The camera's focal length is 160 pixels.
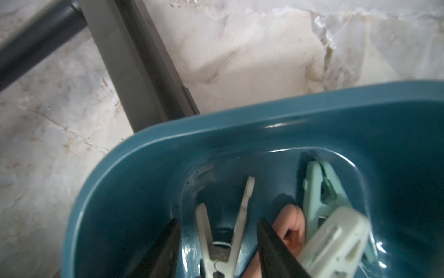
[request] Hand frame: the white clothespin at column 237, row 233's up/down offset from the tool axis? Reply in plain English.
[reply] Seen from the wrist camera, the white clothespin at column 237, row 233 sits off the gripper axis vertically, at 0.008 m down.
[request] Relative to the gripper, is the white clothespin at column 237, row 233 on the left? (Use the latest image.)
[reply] no
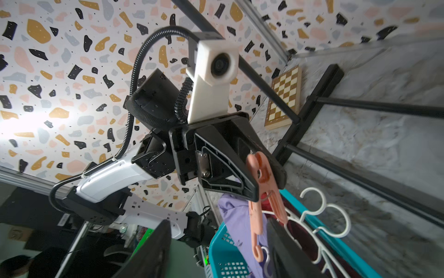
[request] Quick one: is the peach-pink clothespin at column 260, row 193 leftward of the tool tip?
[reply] no
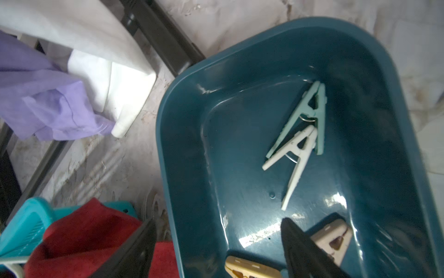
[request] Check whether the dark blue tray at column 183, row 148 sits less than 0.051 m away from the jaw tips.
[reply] no
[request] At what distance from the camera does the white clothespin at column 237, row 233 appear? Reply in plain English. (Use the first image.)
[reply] The white clothespin at column 237, row 233 has a depth from the camera of 0.100 m.
